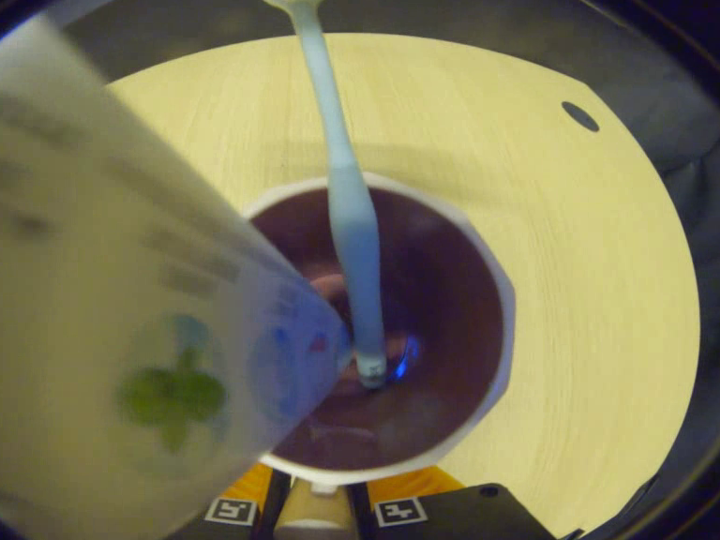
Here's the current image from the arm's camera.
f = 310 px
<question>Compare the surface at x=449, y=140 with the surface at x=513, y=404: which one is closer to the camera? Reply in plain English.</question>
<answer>It looks like the surface at x=513, y=404 is nearer.</answer>
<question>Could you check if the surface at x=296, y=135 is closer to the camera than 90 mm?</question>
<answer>no</answer>
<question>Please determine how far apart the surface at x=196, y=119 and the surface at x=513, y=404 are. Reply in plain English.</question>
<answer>317 mm</answer>
